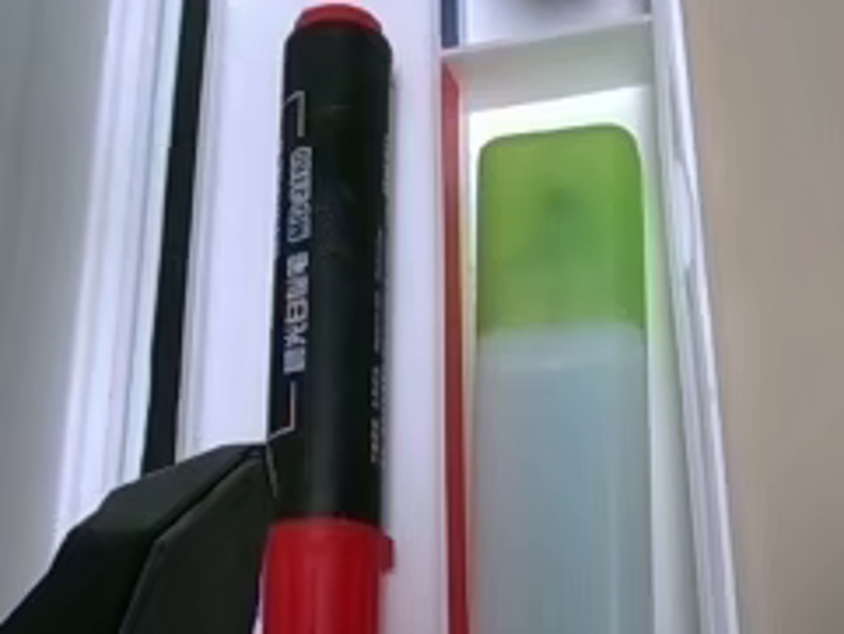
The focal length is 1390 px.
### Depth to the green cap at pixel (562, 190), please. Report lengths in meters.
The camera is 0.223 m from the green cap at pixel (562, 190).

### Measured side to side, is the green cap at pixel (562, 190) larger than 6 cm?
No

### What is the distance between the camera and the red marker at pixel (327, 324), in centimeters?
I'd say 21.5 cm.

